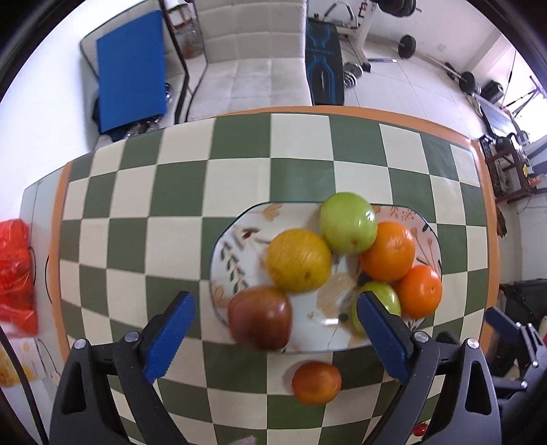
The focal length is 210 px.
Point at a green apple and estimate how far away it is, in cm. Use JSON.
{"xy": [348, 223], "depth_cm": 16.8}
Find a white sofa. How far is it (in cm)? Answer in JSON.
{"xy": [246, 65], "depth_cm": 63.1}
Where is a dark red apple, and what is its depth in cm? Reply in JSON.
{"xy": [260, 318], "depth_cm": 16.0}
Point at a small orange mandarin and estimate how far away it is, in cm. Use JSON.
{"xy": [316, 381], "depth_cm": 17.4}
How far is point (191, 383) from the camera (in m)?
0.214
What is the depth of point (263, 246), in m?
0.228
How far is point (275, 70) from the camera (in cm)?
62.4
